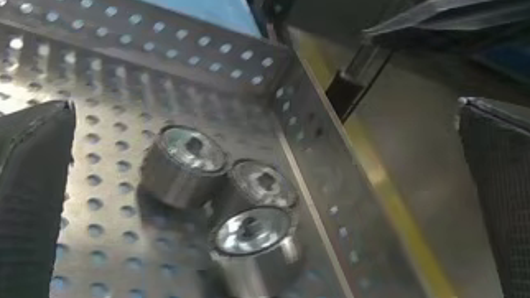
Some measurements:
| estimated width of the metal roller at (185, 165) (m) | 0.036 |
